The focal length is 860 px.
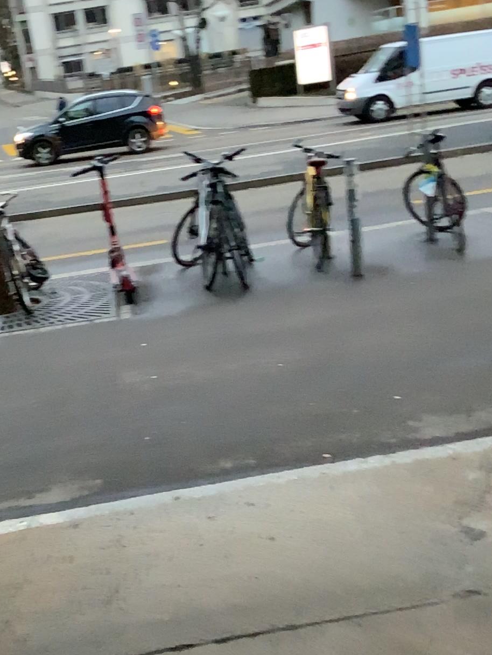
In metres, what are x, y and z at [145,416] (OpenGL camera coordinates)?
(-0.53, -0.47, -4.50)

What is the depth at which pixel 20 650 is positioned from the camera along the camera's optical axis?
7.51ft

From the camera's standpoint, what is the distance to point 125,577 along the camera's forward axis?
2.61m

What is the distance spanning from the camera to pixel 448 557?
251 cm

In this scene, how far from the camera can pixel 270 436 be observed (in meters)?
4.07

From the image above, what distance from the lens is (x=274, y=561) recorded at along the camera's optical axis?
102 inches

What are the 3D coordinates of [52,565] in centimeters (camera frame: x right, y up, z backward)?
(-63, -78, -273)

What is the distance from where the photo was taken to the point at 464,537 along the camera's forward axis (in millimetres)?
2604

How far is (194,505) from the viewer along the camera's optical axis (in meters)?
3.02

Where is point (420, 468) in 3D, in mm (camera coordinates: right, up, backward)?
(622, -510, -3090)

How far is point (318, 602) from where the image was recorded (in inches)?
93.0

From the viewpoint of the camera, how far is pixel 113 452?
4.07m
